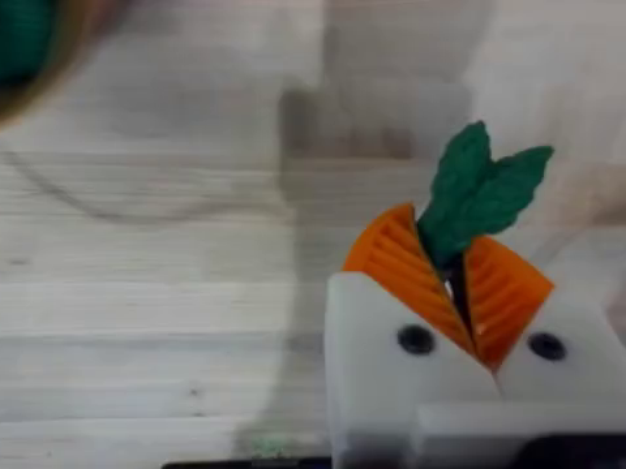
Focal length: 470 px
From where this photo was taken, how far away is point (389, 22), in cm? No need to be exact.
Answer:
Approx. 26 cm.
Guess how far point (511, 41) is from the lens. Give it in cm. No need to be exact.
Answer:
Approx. 27 cm.
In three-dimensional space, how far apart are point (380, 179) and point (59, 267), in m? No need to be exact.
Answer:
Approx. 0.22 m.
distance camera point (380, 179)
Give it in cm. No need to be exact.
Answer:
Approx. 30 cm.
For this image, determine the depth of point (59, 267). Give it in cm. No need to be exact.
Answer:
Approx. 31 cm.
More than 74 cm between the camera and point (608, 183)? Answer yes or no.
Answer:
No.
